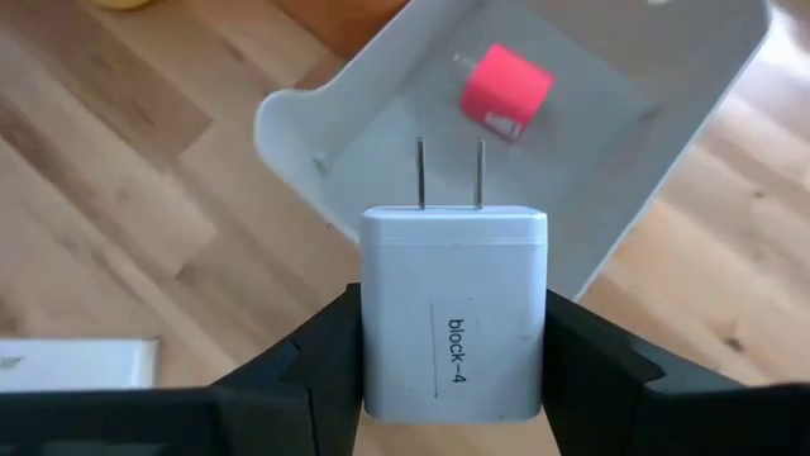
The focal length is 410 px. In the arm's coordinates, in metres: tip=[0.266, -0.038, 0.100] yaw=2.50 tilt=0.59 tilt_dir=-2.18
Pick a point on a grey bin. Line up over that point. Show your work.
Grey bin: at (709, 114)
Spot straight below the gripper: (451, 299)
Gap right in the picture ≈ 0.107 m
Gap up in the picture ≈ 0.075 m
Picture right, in the arm's axes = (cos(yaw), sin(yaw)) = (cos(2.50), sin(2.50)) = (-0.801, 0.598)
Picture up, in the arm's axes = (-sin(yaw), cos(yaw)) = (-0.598, -0.801)
Move = gap right × picture right + gap up × picture up = 0.107 × (-0.801, 0.598) + 0.075 × (-0.598, -0.801) = (-0.131, 0.004) m
Goal = tip + move = (0.266, -0.038) + (-0.131, 0.004) = (0.135, -0.034) m
Distance to move = √((-0.131)² + 0.004²) = 0.131 m
Lined up already (within 0.02 m)? 0.131 ≥ 0.02, so no
